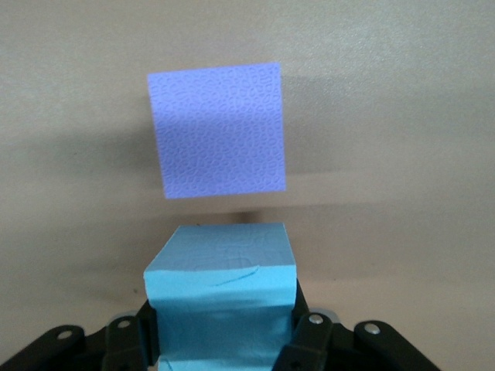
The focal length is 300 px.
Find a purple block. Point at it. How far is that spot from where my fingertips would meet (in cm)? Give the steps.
Where the fingertips would meet: pixel (229, 295), depth: about 16.4 cm
Purple block: pixel (219, 131), depth: about 13.4 cm
Forward = object depth - fingertip depth = 13.4 - 16.4 = -3.0 cm
Right of the fingertips: about -0.3 cm
Down from the fingertips: about -8.5 cm
Total distance = sqrt(forward^2 + right^2 + down^2) = sqrt((-3.0)^2 + (-0.3)^2 + (-8.5)^2) = 9.0 cm
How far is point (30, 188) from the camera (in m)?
0.209
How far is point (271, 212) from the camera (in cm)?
21.1
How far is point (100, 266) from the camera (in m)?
0.225
